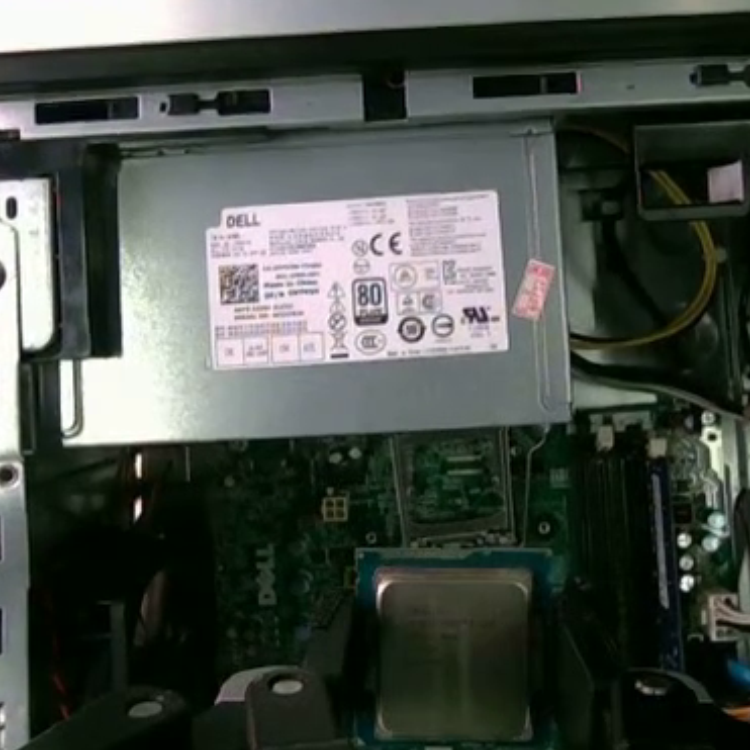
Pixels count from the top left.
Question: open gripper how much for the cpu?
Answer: 2.8 cm.

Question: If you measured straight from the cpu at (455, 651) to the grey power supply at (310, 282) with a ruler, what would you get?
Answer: 10.0 cm.

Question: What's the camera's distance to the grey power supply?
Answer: 21.1 cm.

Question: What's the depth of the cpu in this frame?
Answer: 14.9 cm.

